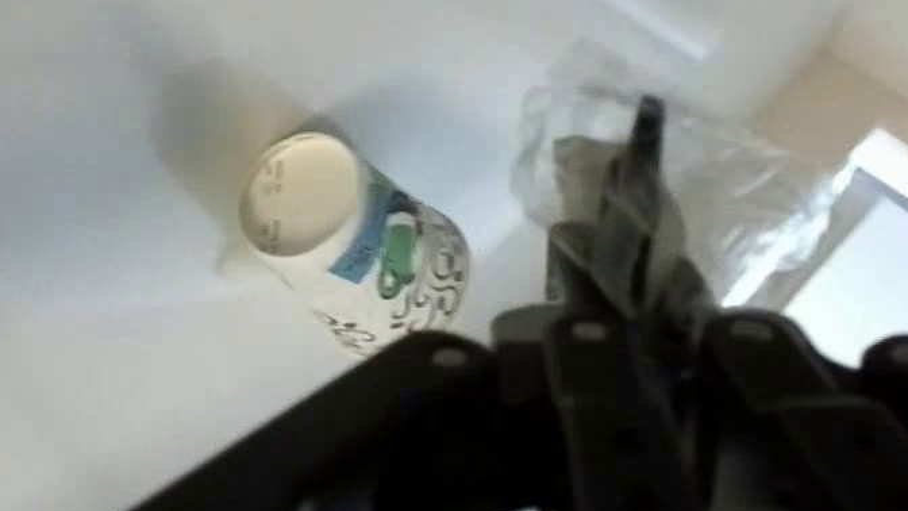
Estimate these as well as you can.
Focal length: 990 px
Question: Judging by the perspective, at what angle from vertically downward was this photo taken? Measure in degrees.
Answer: 70

